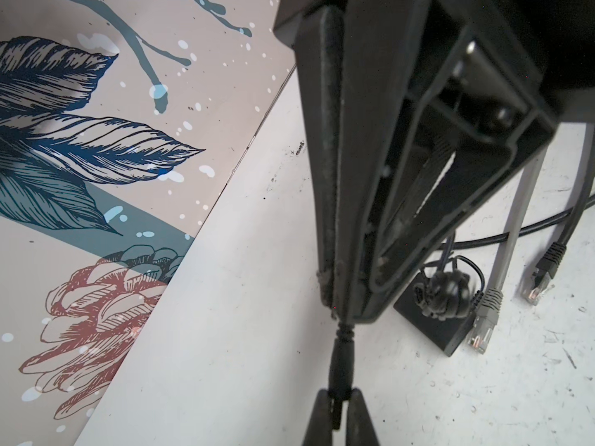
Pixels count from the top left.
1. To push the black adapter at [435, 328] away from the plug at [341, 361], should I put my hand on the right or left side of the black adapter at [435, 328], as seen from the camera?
left
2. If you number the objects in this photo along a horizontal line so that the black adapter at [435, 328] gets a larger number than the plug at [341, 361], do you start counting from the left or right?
left
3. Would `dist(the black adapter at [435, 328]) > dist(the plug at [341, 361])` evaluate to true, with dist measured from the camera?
yes
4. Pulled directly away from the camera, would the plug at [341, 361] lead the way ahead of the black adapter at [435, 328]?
no
